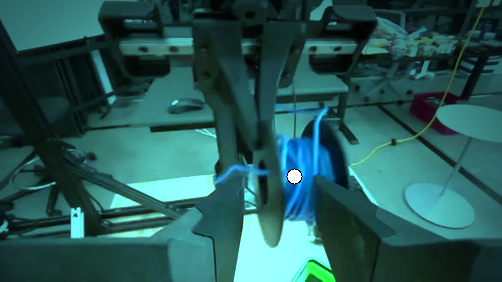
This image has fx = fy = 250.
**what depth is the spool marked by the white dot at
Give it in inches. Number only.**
4.9

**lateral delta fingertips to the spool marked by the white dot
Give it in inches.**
right 0.3

